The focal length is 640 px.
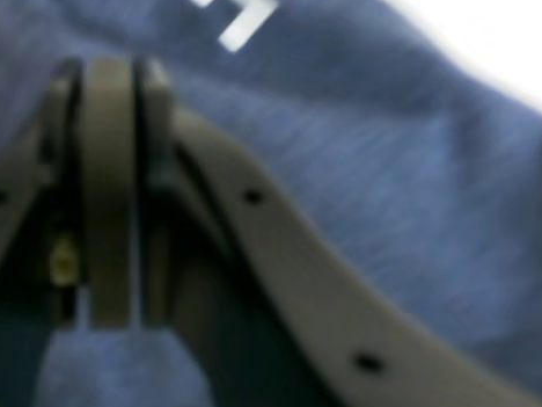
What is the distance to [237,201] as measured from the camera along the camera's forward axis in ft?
0.277

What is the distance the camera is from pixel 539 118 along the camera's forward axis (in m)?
0.189

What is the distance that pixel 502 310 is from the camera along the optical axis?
18.1 cm

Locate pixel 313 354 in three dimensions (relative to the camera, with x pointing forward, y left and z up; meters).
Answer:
(0.062, -0.003, -0.014)

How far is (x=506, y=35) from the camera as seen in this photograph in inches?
7.56

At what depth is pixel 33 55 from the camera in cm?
15.5

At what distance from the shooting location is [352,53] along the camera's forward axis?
18.3 centimetres

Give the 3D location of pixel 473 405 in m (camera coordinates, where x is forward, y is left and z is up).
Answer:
(0.060, -0.016, -0.017)

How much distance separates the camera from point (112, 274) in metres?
0.096

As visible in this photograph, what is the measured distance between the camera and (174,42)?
0.168 metres

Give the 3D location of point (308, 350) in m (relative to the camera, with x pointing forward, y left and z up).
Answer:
(0.063, -0.003, -0.013)

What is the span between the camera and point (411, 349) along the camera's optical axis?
0.066 m
